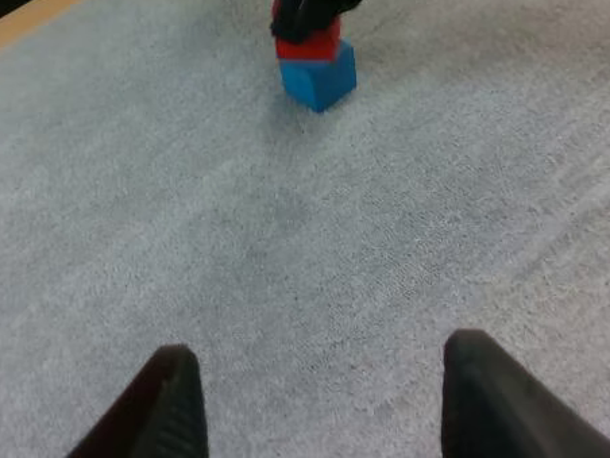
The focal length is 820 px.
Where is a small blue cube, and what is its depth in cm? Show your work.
Location: (316, 85)
Opposite edges: (287, 91), (353, 69)
Apparent span = √((353 - 287)² + (91 - 69)²) = 70 px
Real span ≈ 5.0 cm
Depth = focal length · real span / apparent span = 820 · 5.0 / 70 = 58.6 cm
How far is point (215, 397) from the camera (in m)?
0.453
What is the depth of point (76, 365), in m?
0.479
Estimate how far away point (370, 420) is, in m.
0.432
